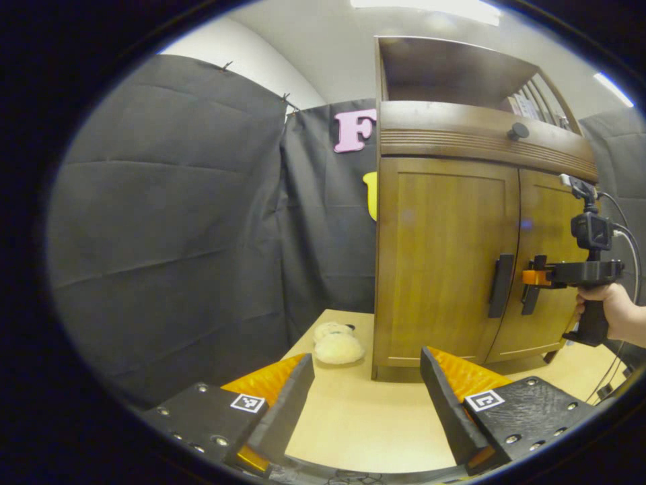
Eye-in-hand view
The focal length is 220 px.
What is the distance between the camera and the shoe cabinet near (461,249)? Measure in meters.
Estimated at 0.353 meters.
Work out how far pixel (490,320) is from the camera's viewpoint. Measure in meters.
0.348 meters.
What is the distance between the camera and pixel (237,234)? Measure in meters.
I'd say 0.988 meters.
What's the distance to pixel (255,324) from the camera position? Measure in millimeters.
Looks like 1026 millimeters.
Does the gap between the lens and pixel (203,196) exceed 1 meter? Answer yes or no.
no
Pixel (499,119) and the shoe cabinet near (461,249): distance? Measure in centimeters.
Close to 35.4 centimeters.
